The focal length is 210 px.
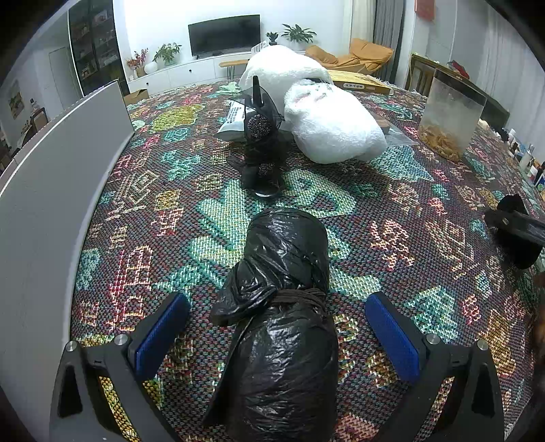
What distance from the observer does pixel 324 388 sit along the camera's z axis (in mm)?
62

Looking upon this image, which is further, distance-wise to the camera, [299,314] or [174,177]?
[174,177]

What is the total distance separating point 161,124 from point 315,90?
0.813ft

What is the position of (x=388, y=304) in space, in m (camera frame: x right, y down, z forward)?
(0.055, 0.035, 0.088)

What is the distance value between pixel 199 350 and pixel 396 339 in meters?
0.10

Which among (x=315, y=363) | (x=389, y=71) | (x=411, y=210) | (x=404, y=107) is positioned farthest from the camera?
(x=389, y=71)

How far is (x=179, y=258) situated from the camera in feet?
0.41

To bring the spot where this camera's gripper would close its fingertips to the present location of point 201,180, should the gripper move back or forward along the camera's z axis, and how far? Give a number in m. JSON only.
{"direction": "forward", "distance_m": 0.040}

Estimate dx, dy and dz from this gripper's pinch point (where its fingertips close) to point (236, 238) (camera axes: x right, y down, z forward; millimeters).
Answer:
(-25, -32, 4)

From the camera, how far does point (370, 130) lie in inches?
4.98

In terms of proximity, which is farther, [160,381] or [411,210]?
[411,210]

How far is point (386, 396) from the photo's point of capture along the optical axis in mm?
75

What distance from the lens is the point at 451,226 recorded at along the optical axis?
140 mm

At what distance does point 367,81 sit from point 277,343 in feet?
1.77

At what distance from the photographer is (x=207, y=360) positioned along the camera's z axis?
0.09m

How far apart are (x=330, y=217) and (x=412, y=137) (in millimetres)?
222

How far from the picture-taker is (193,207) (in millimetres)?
152

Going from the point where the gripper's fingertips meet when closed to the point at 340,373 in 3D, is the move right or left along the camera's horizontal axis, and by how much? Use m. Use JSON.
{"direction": "right", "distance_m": 0.033}

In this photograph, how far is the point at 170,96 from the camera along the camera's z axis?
1.159 ft

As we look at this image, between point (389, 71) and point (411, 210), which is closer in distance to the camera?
point (411, 210)

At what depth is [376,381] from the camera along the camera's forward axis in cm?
8.1

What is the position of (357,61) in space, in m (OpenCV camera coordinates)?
(0.714, -1.517, 1.273)

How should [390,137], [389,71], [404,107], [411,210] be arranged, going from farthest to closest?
1. [389,71]
2. [404,107]
3. [390,137]
4. [411,210]

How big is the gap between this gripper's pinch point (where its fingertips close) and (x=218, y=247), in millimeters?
45

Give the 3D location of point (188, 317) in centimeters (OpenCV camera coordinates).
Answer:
(-4.9, 4.7, 10.4)

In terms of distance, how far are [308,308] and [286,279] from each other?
1.6 cm

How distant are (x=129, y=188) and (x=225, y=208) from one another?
0.11m
